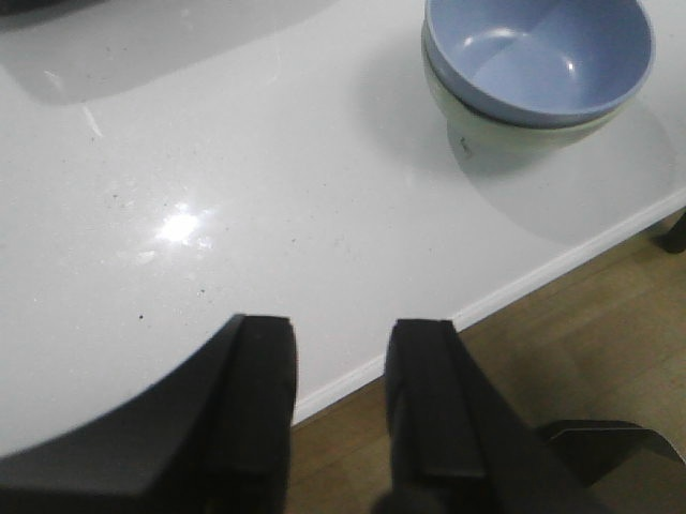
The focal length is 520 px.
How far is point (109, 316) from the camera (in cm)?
31.2
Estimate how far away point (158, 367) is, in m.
0.299
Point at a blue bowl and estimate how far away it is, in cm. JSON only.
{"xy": [532, 63], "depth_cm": 36.0}
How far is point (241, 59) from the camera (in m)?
0.397
